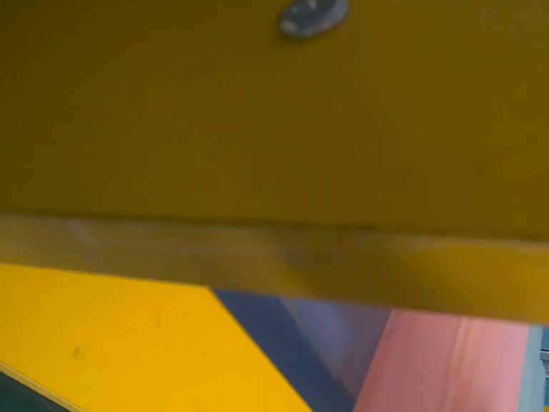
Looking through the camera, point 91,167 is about 7 cm away.
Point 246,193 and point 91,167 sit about 3 cm from each other.
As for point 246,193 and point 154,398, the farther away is point 154,398.
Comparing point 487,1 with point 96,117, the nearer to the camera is point 487,1.
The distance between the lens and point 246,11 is 8 cm.
